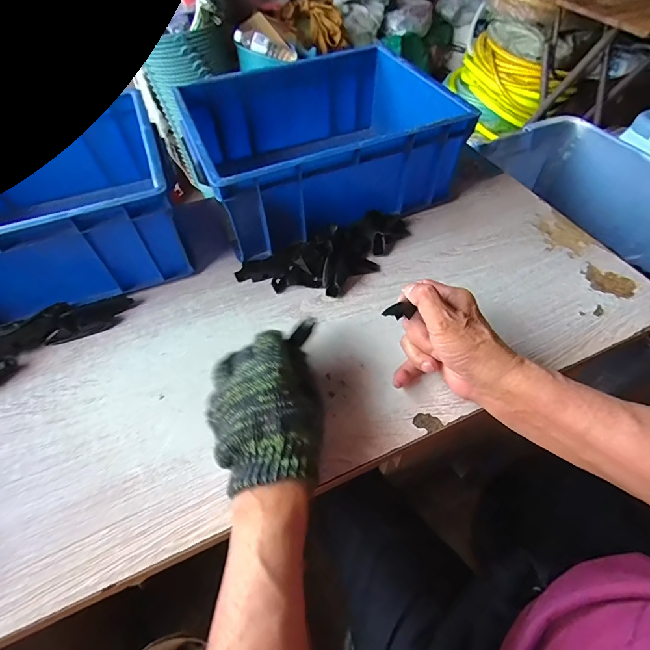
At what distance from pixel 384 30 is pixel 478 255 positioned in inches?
86.81

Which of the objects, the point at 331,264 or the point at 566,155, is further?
the point at 566,155

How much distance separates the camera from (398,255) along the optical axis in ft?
1.62

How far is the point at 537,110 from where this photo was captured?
1.61 metres

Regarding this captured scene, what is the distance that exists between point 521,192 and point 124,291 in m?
0.57

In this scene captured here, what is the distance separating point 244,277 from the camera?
47.4 centimetres

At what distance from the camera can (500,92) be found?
1663 millimetres

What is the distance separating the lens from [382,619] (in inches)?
17.22

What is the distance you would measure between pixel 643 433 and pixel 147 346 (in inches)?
18.13

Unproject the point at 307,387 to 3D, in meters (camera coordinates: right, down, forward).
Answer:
(-0.016, 0.055, 0.330)

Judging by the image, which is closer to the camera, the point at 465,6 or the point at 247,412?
the point at 247,412

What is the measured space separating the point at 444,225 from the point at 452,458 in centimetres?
72.7

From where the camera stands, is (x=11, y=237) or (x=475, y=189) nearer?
(x=11, y=237)

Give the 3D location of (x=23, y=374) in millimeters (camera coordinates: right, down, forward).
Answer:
(-328, 54, 405)

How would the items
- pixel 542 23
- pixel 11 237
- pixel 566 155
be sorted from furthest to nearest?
pixel 542 23 → pixel 566 155 → pixel 11 237

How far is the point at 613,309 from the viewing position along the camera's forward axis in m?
0.43

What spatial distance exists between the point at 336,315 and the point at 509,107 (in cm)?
177.7

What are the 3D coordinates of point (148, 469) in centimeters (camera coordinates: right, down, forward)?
(-16.2, 13.3, 34.2)

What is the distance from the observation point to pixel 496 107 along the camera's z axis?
5.579 feet

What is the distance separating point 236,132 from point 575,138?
2.301 feet

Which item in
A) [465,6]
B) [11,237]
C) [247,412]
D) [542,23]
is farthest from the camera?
[465,6]

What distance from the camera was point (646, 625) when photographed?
0.817 feet

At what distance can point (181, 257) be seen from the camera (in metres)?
0.46
